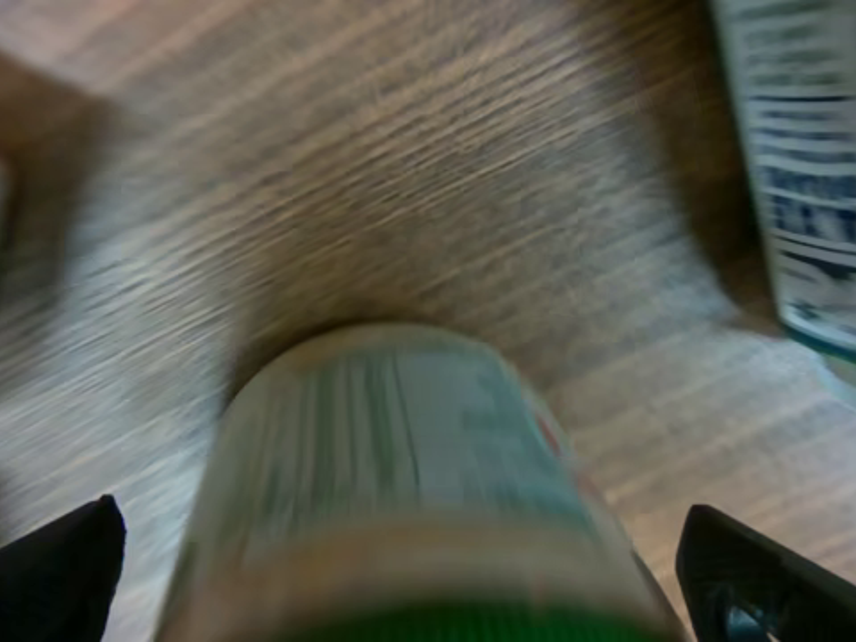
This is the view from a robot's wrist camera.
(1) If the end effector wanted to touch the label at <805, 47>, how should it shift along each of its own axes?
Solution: right 2.0 inches / up 2.8 inches / forward 0.4 inches
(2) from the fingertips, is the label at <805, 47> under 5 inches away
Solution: yes
